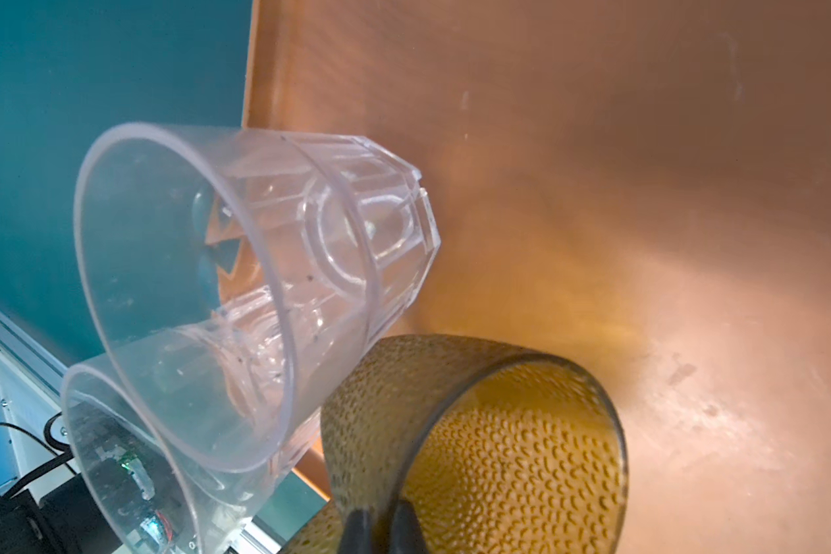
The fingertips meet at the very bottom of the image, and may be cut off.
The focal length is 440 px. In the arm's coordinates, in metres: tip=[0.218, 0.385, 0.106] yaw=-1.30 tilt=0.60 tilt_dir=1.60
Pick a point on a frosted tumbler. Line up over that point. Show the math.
Frosted tumbler: at (259, 242)
Where the gripper would land: (492, 352)
Error right in the picture ≈ -0.024 m
Error up in the picture ≈ 0.056 m
Picture right, in the arm's axes = (cos(yaw), sin(yaw)) = (cos(-1.30), sin(-1.30)) = (0.267, -0.964)
Picture up, in the arm's axes = (-sin(yaw), cos(yaw)) = (0.964, 0.267)
Move = error right × picture right + error up × picture up = -0.024 × (0.267, -0.964) + 0.056 × (0.964, 0.267) = (0.048, 0.038) m
New position = tip + move = (0.218, 0.385) + (0.048, 0.038) = (0.266, 0.423) m
Length of the move = √(0.048² + 0.038²) = 0.061 m
Lined up before the move (within 0.02 m)? 0.061 ≥ 0.02, so no
